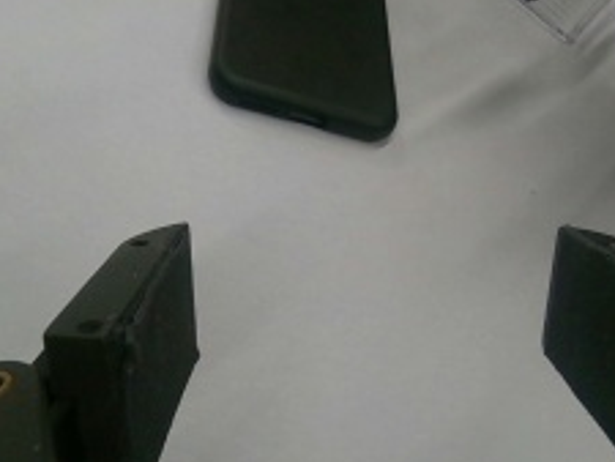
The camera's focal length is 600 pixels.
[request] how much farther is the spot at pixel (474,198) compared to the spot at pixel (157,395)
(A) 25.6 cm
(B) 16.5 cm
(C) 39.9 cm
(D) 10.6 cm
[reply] (B) 16.5 cm
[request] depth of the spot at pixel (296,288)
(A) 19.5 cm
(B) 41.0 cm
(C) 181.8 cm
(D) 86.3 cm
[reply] (A) 19.5 cm
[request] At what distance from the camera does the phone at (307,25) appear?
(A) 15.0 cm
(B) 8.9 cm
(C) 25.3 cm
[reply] (C) 25.3 cm
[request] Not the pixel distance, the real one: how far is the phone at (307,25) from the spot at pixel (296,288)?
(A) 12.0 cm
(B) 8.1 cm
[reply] (A) 12.0 cm
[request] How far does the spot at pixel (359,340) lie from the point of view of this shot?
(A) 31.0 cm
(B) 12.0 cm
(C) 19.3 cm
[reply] (C) 19.3 cm
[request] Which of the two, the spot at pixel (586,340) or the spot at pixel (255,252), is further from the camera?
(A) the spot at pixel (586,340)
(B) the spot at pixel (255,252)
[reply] (B) the spot at pixel (255,252)
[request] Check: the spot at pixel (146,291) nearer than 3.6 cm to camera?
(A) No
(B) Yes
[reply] (A) No
